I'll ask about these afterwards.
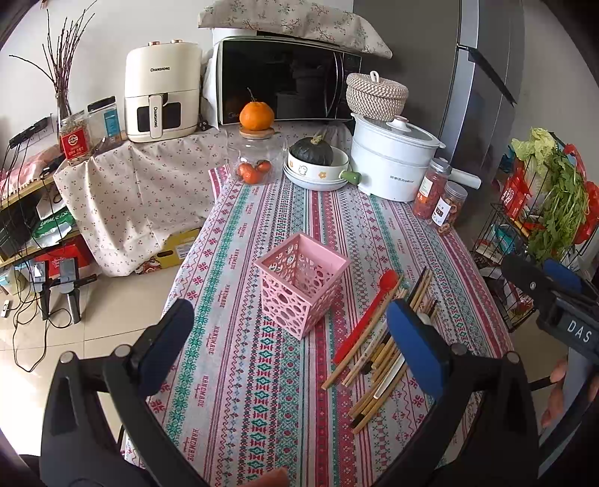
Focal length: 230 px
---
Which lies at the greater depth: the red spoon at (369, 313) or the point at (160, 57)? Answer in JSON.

{"estimate": "point at (160, 57)"}

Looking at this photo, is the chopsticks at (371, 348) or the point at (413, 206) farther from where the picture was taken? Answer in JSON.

{"estimate": "point at (413, 206)"}

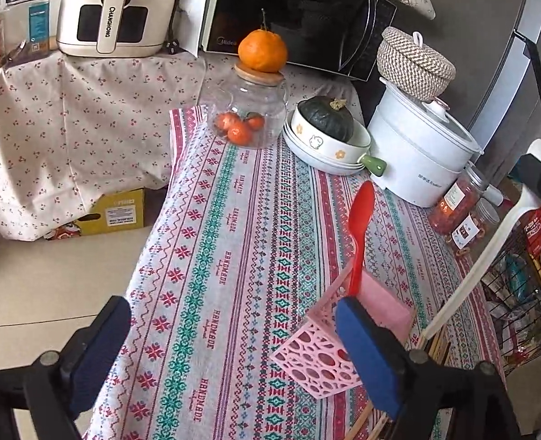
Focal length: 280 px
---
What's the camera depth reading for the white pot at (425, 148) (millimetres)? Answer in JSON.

{"estimate_mm": 424}

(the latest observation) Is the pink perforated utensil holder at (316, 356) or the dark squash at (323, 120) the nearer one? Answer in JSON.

{"estimate": "pink perforated utensil holder"}

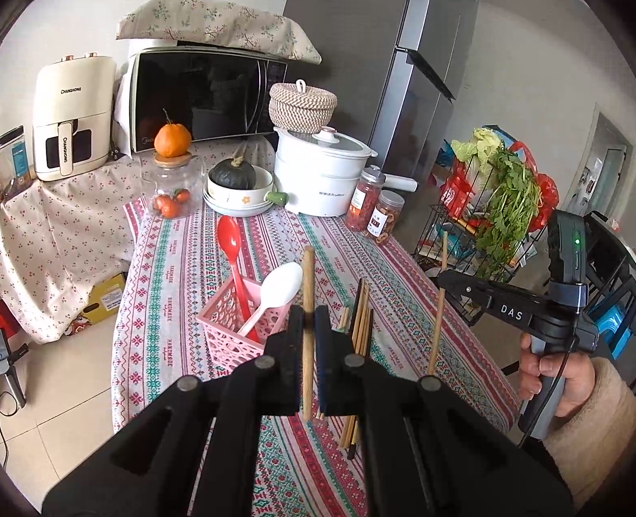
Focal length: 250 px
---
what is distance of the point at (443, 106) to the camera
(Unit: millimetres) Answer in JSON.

{"estimate_mm": 916}

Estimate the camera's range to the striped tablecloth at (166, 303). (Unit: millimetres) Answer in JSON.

{"estimate_mm": 311}

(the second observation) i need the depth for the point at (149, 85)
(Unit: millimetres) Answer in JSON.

{"estimate_mm": 468}

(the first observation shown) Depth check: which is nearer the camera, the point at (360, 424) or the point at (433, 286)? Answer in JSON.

{"estimate": "point at (360, 424)"}

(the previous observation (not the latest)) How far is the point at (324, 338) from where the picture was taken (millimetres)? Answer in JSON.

{"estimate_mm": 180}

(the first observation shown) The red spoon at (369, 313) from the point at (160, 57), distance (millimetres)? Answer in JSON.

{"estimate_mm": 722}

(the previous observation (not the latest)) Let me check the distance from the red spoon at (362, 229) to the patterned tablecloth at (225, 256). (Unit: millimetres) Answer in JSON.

{"estimate_mm": 153}

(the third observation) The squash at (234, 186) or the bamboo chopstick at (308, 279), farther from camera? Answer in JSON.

{"estimate": "squash"}

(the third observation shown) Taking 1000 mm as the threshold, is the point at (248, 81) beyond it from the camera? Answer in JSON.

{"estimate": false}

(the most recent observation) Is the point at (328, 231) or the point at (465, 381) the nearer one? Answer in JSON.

{"estimate": "point at (465, 381)"}

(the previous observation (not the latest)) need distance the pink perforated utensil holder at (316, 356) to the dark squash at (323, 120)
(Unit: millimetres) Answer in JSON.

{"estimate_mm": 358}

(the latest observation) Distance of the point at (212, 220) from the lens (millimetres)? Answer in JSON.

{"estimate_mm": 490}

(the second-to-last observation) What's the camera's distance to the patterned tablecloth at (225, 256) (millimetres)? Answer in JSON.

{"estimate_mm": 302}

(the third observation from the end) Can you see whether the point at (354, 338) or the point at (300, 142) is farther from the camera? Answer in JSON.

{"estimate": "point at (300, 142)"}

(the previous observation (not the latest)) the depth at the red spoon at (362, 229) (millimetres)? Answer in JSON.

{"estimate_mm": 217}

